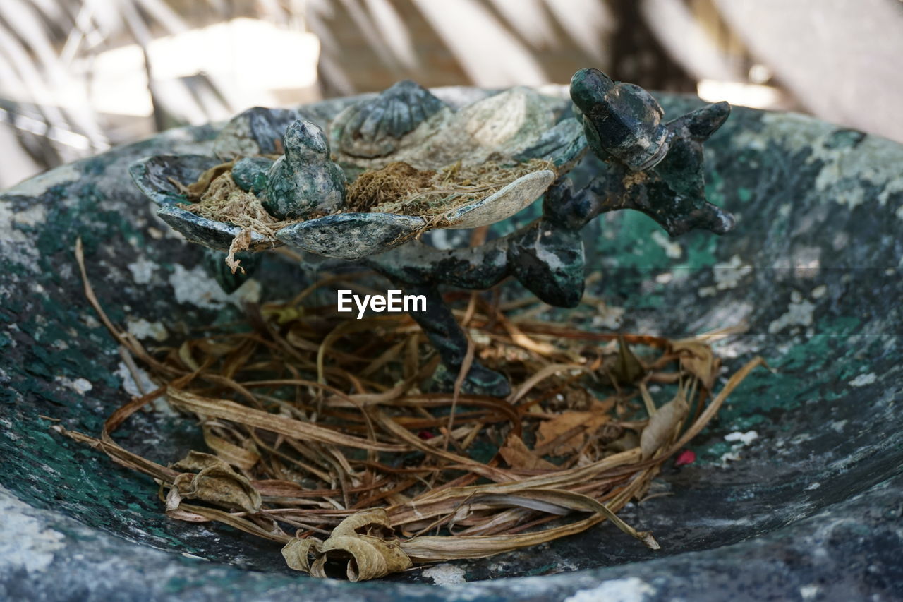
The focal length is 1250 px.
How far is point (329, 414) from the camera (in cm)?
62.4
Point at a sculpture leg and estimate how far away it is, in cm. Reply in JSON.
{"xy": [453, 347], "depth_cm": 62.0}
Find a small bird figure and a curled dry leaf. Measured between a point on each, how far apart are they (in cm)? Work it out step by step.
Small bird figure: pixel (303, 176), depth ≈ 53.1 cm
Curled dry leaf: pixel (351, 549), depth ≈ 48.9 cm
Gap across the image ≈ 15.1 cm
Depth gap = 53.1 - 48.9 = 4.2 cm
Distance = √(gap across the image² + depth gap²) = √(15.1² + 4.2²) = 15.7 cm
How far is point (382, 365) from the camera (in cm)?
67.5
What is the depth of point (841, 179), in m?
0.657
